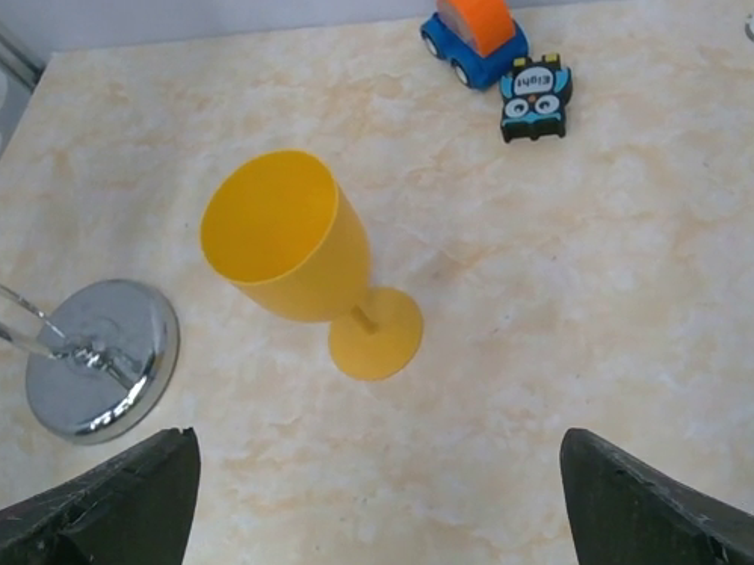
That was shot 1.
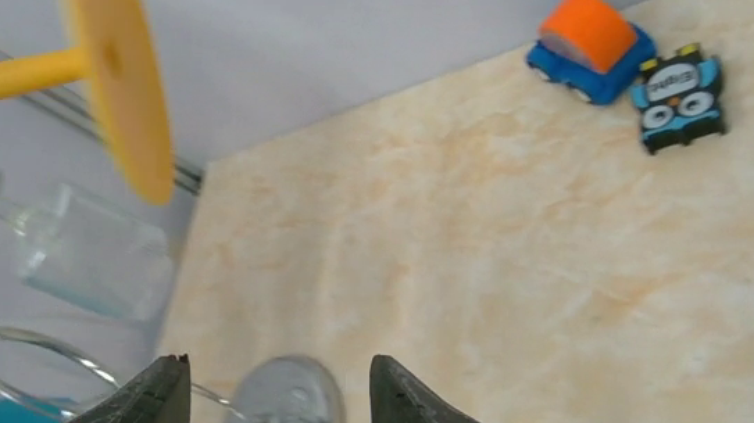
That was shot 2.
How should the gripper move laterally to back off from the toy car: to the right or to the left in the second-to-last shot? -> left
